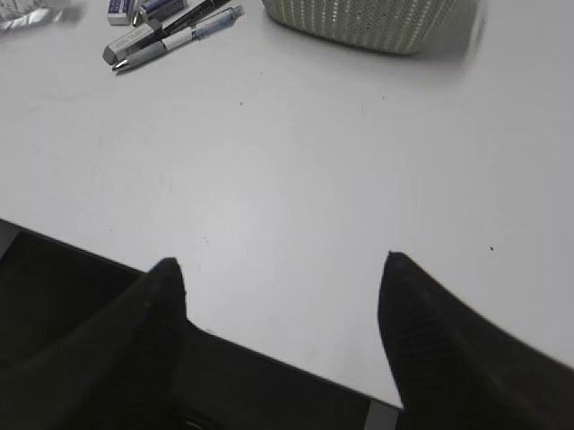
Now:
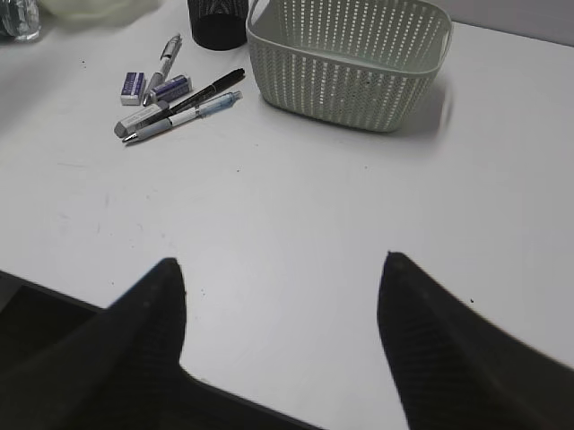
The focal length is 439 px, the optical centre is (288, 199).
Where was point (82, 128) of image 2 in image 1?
[68, 53]
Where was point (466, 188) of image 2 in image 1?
[495, 121]
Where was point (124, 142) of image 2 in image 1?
[114, 70]
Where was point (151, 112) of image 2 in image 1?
[142, 34]
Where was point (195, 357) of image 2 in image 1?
[198, 307]
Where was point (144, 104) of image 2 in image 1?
[134, 24]
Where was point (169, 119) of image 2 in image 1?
[163, 42]
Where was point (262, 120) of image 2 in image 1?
[267, 42]
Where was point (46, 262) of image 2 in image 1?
[39, 206]
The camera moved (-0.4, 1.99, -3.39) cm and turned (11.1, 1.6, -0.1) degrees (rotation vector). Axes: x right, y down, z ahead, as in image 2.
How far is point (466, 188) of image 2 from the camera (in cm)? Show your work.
Same point in image 1: (495, 121)
Lens distortion: small
Corrected for the turn = (495, 121) rotated by (-11.1, -1.6, 0.1) degrees = (477, 208)
Parallax in y = 208 - 188 = 20 px
Pixels from centre = 208 - 199 = 9 px
Depth = (focal length * move down - pixels from centre * move ahead) / parallax = (439 * 1.99 - 9 * (-3.39)) / 20 = (873.61 - (-30.51)) / 20 = 904.12 / 20 = 45.2 cm
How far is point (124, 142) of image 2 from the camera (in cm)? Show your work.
Same point in image 1: (114, 70)
Lens distortion: small
Corrected for the turn = (114, 70) rotated by (-11.1, -1.6, 0.1) degrees = (107, 157)
Parallax in x = 107 - 124 = -17 px
Pixels from centre = 107 - 288 = -181 px
Depth = (focal length * move right - pixels from centre * move ahead) / parallax = (439 * (-0.4) - (-181) * (-3.39)) / (-17) = (-175.6 - 613.59) / (-17) = -789.19 / (-17) = 46.4 cm
